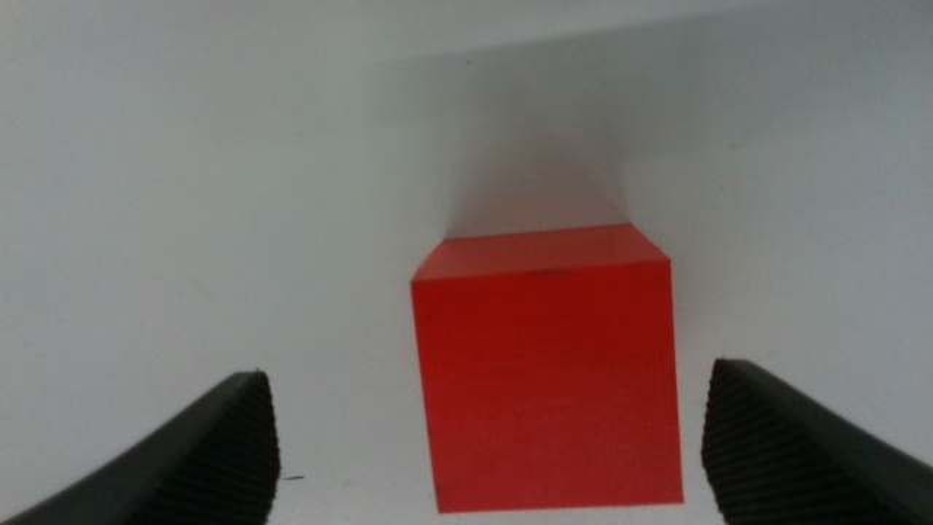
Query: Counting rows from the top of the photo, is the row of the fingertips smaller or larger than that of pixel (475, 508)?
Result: The row number is smaller for the fingertips.
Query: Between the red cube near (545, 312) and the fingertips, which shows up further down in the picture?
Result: In the picture, the fingertips appear further down.
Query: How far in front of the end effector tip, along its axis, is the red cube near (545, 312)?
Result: 1.4 centimeters ahead.
